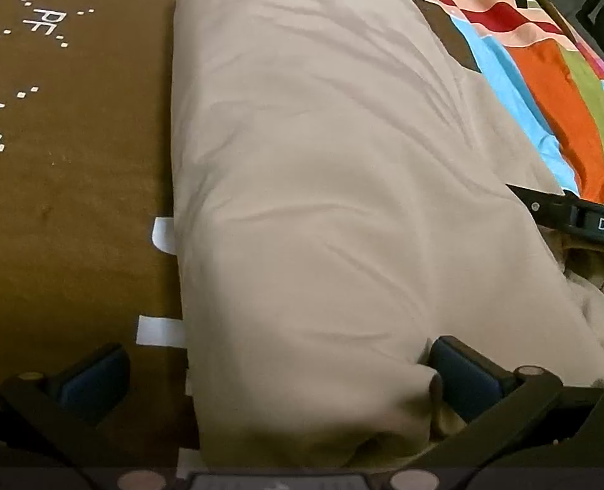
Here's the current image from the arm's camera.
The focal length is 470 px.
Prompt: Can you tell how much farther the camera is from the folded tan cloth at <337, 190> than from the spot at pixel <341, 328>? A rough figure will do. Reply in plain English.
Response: It's 1 in farther away.

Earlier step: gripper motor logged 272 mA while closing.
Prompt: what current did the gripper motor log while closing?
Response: It logged 272 mA.

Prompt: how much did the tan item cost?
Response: Can't tell from the photo

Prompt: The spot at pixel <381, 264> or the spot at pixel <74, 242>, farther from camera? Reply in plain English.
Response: That's the spot at pixel <74, 242>.

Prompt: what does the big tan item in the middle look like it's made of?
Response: Woven fabric, maybe cotton

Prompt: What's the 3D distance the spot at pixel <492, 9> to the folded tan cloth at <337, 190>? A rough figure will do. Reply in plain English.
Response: I'd say 24 in.

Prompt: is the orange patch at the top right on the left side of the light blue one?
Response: No, the orange patch is to the right of the light blue one.

